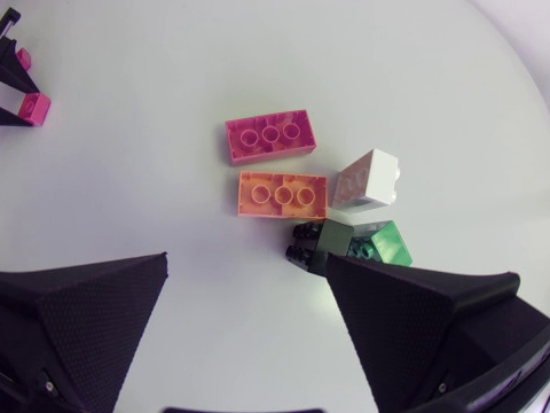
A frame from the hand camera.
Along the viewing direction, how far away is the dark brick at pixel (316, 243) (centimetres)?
I'd estimate 14.1 cm.

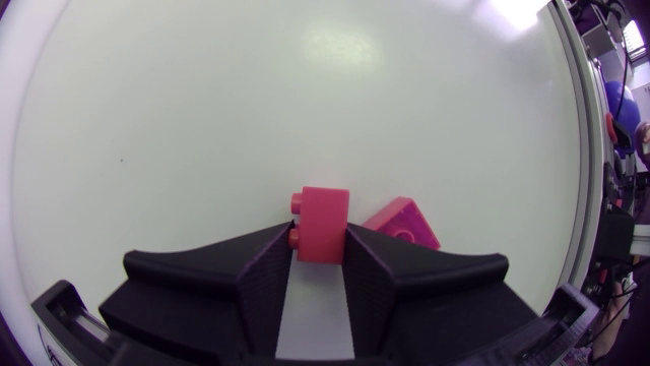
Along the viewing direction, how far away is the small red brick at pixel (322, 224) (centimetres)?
I'd estimate 10.5 cm.

